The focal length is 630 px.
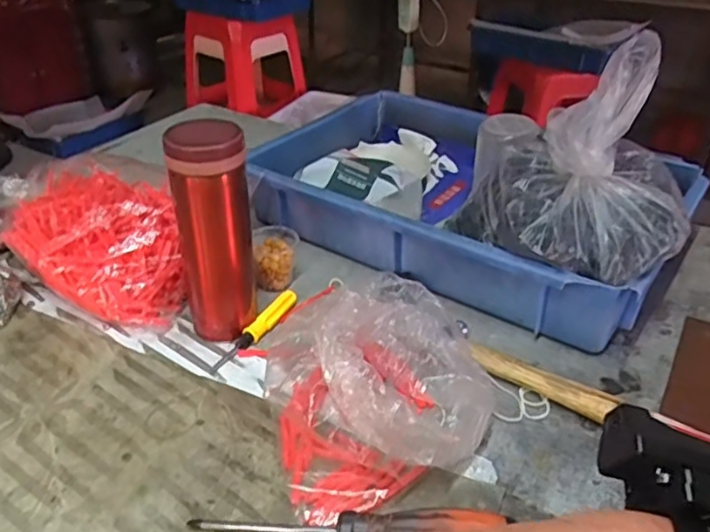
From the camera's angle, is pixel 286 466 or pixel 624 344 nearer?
pixel 286 466

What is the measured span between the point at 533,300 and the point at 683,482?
0.28m

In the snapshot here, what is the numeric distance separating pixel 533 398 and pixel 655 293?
7.97 inches

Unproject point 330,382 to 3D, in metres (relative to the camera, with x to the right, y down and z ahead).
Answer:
(-0.016, 0.077, 0.416)

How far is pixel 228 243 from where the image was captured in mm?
522

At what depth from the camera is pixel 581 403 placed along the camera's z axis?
18.69 inches

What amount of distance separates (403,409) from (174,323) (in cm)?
27.2

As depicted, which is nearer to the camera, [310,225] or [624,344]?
[624,344]

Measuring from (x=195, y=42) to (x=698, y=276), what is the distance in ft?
6.73

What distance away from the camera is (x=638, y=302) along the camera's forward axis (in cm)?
49.8

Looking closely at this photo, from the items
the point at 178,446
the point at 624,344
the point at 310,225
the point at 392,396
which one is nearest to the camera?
the point at 392,396

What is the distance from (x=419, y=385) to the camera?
0.49 metres

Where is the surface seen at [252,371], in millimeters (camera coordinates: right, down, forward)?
(-86, 89, 527)

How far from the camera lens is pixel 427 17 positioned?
2.42 m

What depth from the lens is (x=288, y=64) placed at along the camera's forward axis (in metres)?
2.35

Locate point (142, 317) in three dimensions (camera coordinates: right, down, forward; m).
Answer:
(-0.190, 0.047, 0.564)

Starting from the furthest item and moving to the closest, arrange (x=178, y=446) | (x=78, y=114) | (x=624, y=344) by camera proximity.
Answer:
1. (x=78, y=114)
2. (x=624, y=344)
3. (x=178, y=446)

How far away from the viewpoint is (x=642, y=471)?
11.34 inches

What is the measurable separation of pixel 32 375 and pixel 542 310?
0.43 m

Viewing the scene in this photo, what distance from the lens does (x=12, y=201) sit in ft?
2.04

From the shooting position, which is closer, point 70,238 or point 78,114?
point 70,238

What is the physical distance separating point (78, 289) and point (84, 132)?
2.22 meters

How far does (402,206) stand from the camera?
0.69 metres
